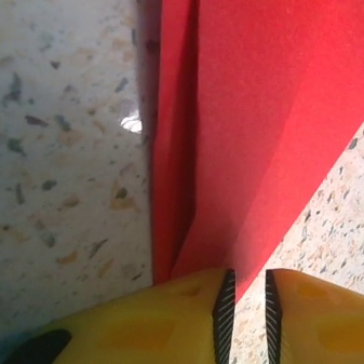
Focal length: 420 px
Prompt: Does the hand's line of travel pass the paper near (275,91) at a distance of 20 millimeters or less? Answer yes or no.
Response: No.

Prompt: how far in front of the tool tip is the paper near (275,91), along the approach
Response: 0.008 meters.

